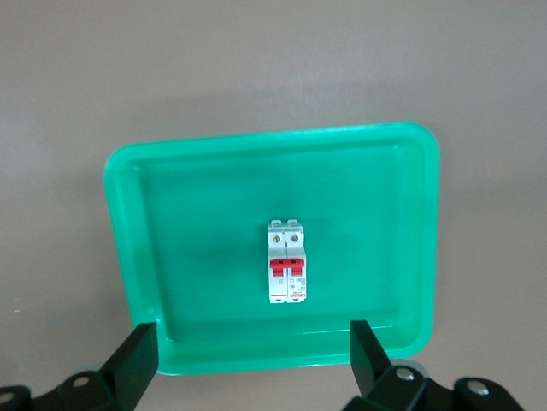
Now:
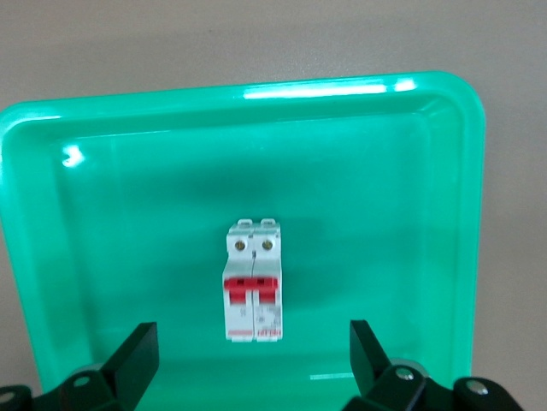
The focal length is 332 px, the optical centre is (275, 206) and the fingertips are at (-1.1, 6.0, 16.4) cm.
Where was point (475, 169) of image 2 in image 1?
[433, 186]
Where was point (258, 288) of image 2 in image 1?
[291, 266]
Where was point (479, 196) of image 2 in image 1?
[436, 204]
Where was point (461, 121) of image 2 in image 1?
[423, 154]
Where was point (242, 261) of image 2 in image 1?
[278, 249]
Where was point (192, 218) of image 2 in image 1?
[239, 219]
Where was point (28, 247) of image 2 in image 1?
[128, 240]
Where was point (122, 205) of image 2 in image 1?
[190, 210]
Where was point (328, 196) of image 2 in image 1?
[334, 203]
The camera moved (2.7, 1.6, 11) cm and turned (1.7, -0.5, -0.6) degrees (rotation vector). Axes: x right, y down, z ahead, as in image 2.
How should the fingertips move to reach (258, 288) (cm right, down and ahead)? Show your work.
Same point in image 1: (291, 266)
Lens distortion: small
Without the rotation = (291, 266) rotated by (-1.7, 0.5, 0.6) degrees = (293, 276)
Parallax in x = 293 − 258 = 35 px
Pixels from centre = 293 − 275 = 18 px
Depth = (focal length × move right − pixels from centre × move ahead) ÷ parallax = (332 × 2.7 − 18 × 11) ÷ 35 = (896.4 − 198) ÷ 35 = 698.4 ÷ 35 = 20.0 cm
Right of the camera = (x − centre x) × depth ÷ focal length = (258 − 275) × 20.0 ÷ 332 = -1.0 cm
Down from the camera = (y − centre y) × depth ÷ focal length = (288 − 206) × 20.0 ÷ 332 = 4.9 cm
Offset = (right, down, depth) − fingertips = (-1.0, 4.9, 20.0) − (-1.1, 6.0, 16.4) = (0.1, -1.1, 3.6) cm
Would the fingertips close on that exact spot? no
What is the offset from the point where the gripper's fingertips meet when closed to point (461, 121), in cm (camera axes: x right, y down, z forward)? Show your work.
Same point in image 1: (423, 154)
Lens distortion: small
Without the rotation = (423, 154) rotated by (-1.7, 0.5, 0.6) degrees = (426, 165)
Parallax in y = 165 − 121 = 44 px
Pixels from centre = 165 − 206 = -41 px
Depth = (focal length × move down − pixels from centre × move ahead) ÷ parallax = (332 × 1.6 − (-41) × 11) ÷ 44 = (531.2 − (-451)) ÷ 44 = 982.2 ÷ 44 = 22.3 cm
Right of the camera ≈ 12.7 cm
Down from the camera ≈ -5.8 cm
Offset = (right, down, depth) − fingertips = (12.7, -5.8, 22.3) − (-1.1, 6.0, 16.4) = (13.8, -11.8, 5.9) cm
Would the fingertips close on that exact spot? no
